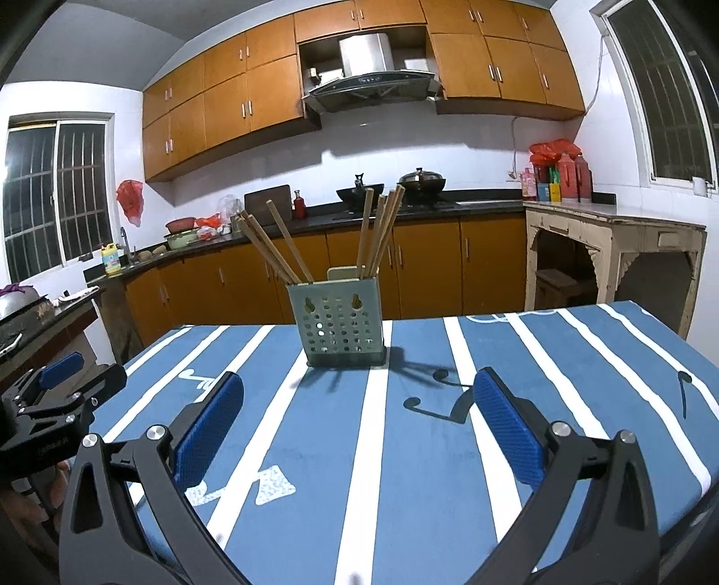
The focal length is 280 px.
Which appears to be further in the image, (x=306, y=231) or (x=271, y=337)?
(x=306, y=231)

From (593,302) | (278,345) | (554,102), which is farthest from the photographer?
(554,102)

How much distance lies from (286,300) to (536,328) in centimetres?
152.5

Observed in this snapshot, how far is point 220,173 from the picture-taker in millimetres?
2077

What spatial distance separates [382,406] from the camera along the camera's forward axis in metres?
0.332

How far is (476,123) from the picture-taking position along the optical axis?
5.462 feet

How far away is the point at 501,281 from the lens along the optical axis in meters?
1.492

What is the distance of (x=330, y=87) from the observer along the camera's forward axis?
1364 mm

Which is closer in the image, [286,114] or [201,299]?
[286,114]

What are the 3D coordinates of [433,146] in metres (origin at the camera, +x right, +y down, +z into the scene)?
(0.545, -1.063, 1.788)

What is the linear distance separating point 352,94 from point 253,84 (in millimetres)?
723

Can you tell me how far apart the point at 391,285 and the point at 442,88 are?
4.281 ft

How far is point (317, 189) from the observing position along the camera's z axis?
2.017 meters

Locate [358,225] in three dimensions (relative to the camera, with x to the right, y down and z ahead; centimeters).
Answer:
(-0.4, -36.7, 151.0)

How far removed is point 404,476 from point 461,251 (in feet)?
4.641

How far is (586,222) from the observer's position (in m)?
0.720

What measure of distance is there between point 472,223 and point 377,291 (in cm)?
124.7

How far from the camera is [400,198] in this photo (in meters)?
0.321

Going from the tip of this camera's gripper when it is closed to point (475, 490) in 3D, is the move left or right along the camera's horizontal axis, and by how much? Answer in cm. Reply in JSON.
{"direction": "right", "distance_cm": 10.7}

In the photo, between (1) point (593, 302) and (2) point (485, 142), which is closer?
(1) point (593, 302)

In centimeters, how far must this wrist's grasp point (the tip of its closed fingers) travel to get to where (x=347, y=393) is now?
25.6

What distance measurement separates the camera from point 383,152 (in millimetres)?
1858

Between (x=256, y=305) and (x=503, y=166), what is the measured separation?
2062mm

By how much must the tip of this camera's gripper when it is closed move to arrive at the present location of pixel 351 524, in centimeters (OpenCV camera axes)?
(-0.8, 16.6, 5.0)

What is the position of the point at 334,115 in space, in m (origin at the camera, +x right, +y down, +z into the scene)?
(-0.192, -1.347, 1.807)

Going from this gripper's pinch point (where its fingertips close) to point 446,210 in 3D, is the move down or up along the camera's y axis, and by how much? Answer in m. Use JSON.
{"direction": "up", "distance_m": 0.484}

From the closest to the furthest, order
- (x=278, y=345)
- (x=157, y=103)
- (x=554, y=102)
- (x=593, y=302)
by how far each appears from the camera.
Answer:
(x=278, y=345)
(x=593, y=302)
(x=554, y=102)
(x=157, y=103)
